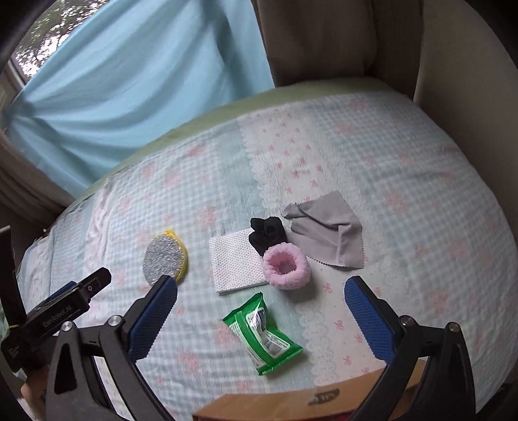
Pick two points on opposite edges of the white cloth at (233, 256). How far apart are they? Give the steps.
Actual size ≈ 9.4 cm
Edges: (228, 234), (242, 289)
Size in pixels = √((242 − 228)² + (289 − 234)²) = 57 px
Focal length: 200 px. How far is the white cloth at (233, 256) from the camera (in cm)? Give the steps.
Depth = focal length × actual size ÷ size in pixels = 200 × 9.4 ÷ 57 = 33.0 cm
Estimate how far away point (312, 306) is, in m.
0.260
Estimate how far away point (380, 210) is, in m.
0.288
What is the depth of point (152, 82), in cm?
53.3
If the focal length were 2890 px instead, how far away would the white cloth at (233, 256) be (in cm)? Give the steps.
Depth = focal length × actual size ÷ size in pixels = 2890 × 9.4 ÷ 57 = 476.6 cm
